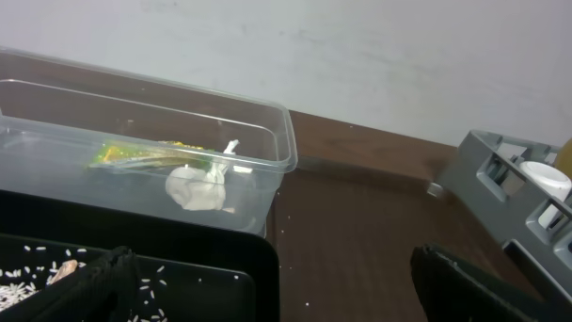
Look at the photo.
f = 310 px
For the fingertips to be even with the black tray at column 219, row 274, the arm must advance 12.5 centimeters.
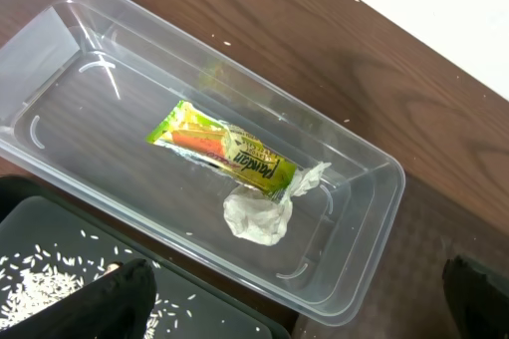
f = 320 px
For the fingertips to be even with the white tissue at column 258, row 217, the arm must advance 16.3 centimeters.
